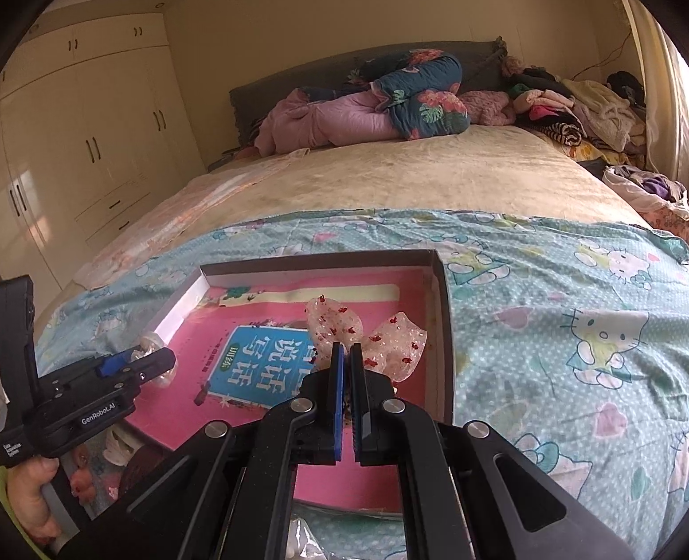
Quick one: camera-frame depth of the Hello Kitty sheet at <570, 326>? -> 16.8 cm.
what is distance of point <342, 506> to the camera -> 12.0 cm.
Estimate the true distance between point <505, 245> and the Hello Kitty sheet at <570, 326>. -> 14.1 cm.
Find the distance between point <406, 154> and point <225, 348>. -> 72.7 cm.
